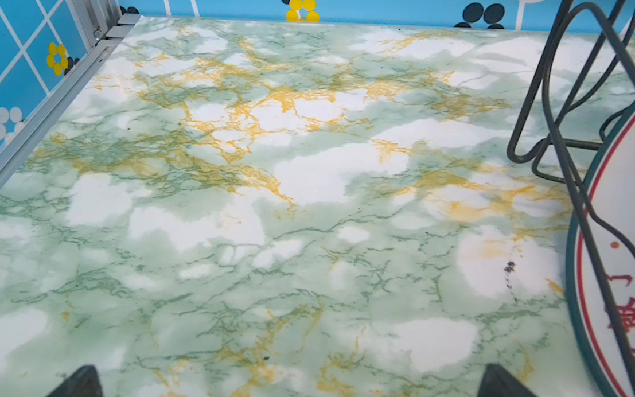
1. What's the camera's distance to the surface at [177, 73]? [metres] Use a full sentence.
The surface at [177, 73] appears at a camera distance of 0.326m.
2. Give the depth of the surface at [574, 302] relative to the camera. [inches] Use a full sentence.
The distance from the camera to the surface at [574, 302] is 7.7in.
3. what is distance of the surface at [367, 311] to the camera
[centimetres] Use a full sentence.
In camera coordinates, the surface at [367, 311] has a depth of 20.3cm.
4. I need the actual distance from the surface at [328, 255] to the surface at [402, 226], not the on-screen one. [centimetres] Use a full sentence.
The Euclidean distance from the surface at [328, 255] to the surface at [402, 226] measures 4.9cm.
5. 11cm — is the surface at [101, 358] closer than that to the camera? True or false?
false
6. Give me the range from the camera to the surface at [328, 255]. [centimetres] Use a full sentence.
The estimated depth of the surface at [328, 255] from the camera is 22.1cm.
